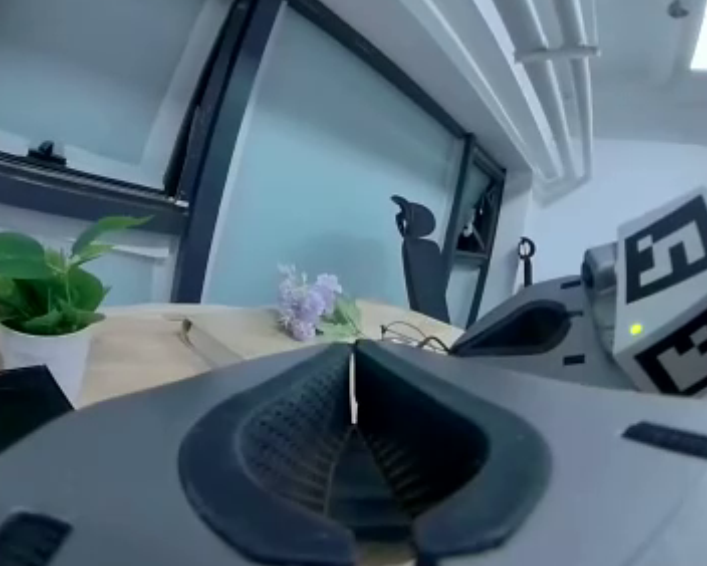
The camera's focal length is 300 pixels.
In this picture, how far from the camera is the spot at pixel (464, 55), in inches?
About 44.4 in.

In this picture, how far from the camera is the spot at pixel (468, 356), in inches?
About 8.5 in.

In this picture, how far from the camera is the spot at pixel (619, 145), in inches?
About 97.9 in.

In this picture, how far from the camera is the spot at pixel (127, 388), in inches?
About 13.1 in.

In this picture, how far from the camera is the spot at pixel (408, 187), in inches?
About 65.7 in.

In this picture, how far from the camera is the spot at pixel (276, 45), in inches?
About 33.0 in.

